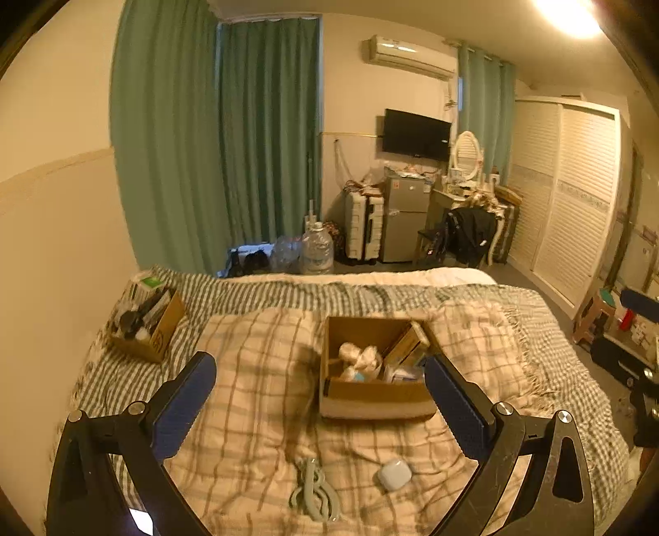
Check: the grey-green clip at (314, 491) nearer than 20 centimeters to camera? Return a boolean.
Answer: False
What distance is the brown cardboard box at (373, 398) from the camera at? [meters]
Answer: 0.354 meters
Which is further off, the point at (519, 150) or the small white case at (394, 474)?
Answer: The point at (519, 150)
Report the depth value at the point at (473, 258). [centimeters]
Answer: 145.2 centimeters
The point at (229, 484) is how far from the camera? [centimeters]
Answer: 28.0 centimeters
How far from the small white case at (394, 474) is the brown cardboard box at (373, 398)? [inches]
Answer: 5.3 inches
